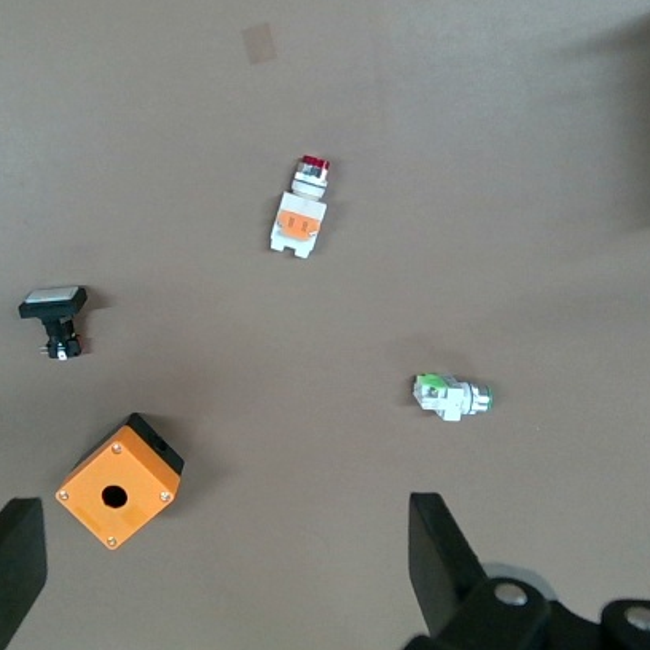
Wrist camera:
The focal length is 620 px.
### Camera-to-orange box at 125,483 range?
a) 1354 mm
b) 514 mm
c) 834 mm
b) 514 mm

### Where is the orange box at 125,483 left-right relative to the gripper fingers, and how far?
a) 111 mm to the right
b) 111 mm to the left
b) 111 mm to the left

